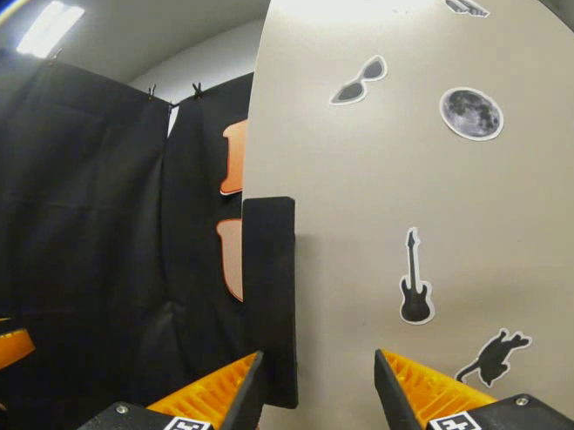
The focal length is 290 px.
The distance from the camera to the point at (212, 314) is 95.1 centimeters.
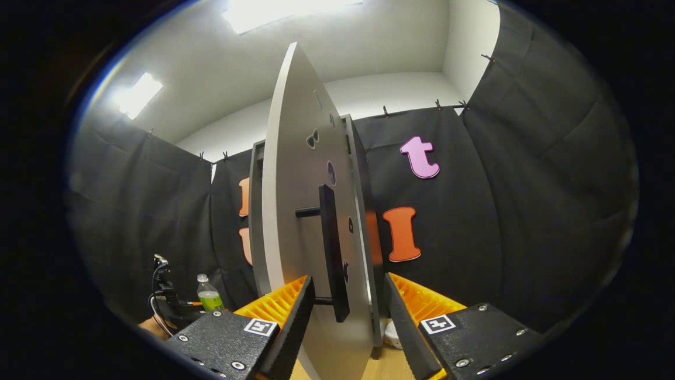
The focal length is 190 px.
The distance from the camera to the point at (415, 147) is 81.2 centimeters.
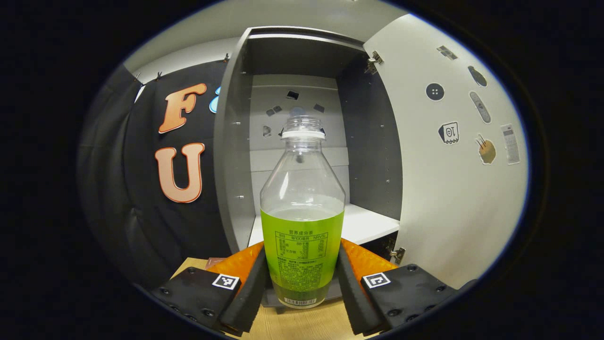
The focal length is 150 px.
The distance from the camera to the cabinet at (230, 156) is 25.2 centimeters.
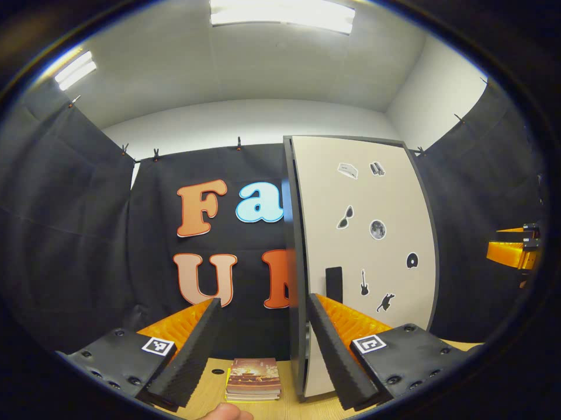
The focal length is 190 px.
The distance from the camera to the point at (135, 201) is 82.4 centimeters.
